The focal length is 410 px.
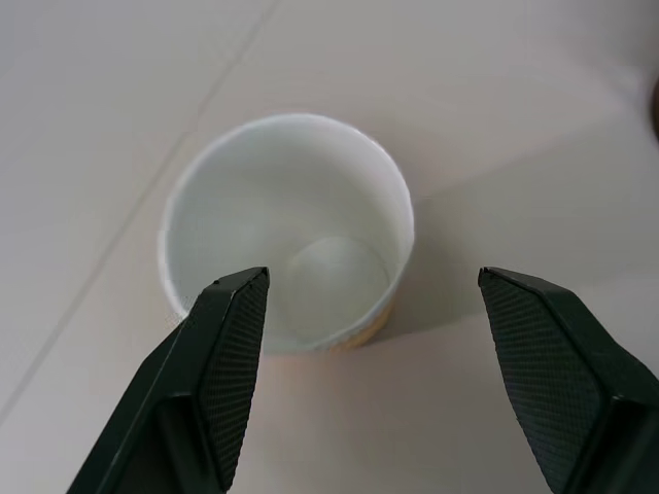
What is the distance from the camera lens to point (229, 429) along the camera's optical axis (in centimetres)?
7.0

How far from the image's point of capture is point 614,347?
0.065 meters

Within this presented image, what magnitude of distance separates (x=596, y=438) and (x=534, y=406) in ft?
0.050

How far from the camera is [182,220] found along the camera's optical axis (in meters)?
0.131

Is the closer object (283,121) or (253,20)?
(283,121)

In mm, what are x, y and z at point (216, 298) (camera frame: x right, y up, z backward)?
(-21, -9, -76)

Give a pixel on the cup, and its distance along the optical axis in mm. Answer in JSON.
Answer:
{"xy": [289, 220], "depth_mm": 167}

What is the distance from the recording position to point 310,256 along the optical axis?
0.193 meters

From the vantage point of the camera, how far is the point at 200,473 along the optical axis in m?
0.064

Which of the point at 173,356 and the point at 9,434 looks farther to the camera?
the point at 9,434

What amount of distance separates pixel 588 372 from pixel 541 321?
0.013 meters

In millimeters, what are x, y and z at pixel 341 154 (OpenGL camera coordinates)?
(4, 31, -133)

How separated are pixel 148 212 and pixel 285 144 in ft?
0.431

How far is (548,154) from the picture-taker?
19.2cm

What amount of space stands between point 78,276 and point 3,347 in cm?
5.7

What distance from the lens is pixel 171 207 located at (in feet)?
0.418

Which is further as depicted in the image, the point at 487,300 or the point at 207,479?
the point at 487,300

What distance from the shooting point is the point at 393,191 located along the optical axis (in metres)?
0.126
